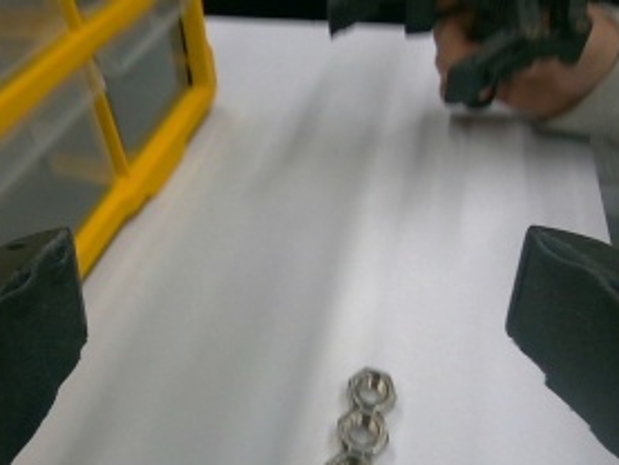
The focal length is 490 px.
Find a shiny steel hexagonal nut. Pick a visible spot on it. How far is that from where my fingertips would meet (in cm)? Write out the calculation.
Where the fingertips would meet: pixel (307, 277), depth ≈ 11.2 cm
Shiny steel hexagonal nut: pixel (360, 428), depth ≈ 22.7 cm
Forward = object depth - fingertip depth = 22.7 - 11.2 = 11.5 cm
Right of the fingertips ≈ 3.5 cm
Down from the fingertips ≈ 7.3 cm
Distance = √(forward² + right² + down²) = √(11.5² + 3.5² + 7.3²) = 14.1 cm
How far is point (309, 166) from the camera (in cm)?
36.3
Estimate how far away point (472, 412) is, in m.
0.23
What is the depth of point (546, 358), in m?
0.08
